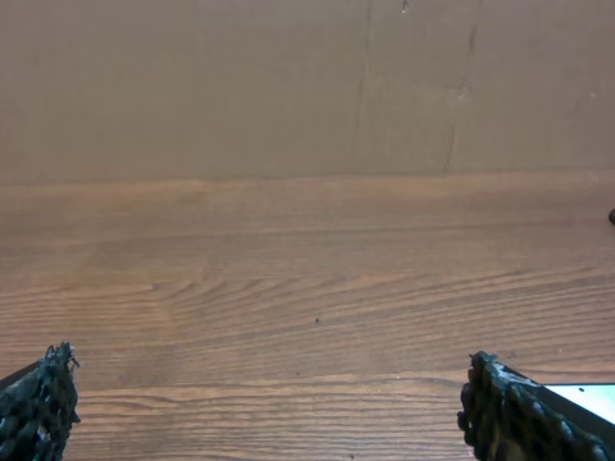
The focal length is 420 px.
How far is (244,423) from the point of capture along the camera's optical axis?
0.882 feet

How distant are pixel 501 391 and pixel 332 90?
539mm

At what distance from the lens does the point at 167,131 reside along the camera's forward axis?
22.47 inches

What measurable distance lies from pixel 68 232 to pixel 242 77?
11.65 inches

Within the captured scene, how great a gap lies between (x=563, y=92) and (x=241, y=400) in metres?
0.617

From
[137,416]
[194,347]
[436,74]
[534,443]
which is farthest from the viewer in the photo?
[436,74]

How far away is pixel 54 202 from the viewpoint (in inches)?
20.88

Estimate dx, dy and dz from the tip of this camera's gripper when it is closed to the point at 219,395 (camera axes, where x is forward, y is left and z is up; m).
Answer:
(0.191, 0.053, -0.081)

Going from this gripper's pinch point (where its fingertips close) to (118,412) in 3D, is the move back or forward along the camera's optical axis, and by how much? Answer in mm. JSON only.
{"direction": "forward", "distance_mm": 173}

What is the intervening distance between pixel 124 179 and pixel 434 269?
0.445m

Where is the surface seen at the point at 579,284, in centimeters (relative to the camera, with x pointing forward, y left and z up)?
(41.7, -26.0, -5.2)

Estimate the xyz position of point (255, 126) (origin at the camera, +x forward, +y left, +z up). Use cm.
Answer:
(58.5, 7.4, 14.7)

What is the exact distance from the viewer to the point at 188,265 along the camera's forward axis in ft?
1.371

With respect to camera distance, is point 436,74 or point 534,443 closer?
point 534,443

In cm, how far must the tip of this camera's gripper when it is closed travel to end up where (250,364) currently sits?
23.0

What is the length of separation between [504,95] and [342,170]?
9.82 inches

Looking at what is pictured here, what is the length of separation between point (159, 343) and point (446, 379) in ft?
0.722

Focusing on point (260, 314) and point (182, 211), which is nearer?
point (260, 314)

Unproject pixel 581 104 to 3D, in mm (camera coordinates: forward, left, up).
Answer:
(633, -396, 184)

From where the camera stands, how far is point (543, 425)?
0.074 m

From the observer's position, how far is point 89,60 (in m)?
0.516

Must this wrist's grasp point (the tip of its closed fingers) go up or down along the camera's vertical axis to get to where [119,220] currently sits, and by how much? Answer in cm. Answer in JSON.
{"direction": "up", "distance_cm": 4.6}

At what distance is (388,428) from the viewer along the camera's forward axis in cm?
27.2

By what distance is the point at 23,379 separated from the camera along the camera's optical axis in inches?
2.92

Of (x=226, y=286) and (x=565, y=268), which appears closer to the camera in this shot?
(x=226, y=286)

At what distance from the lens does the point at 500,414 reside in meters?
0.087

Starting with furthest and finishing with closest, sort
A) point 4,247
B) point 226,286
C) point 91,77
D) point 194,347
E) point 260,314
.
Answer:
1. point 91,77
2. point 4,247
3. point 226,286
4. point 260,314
5. point 194,347
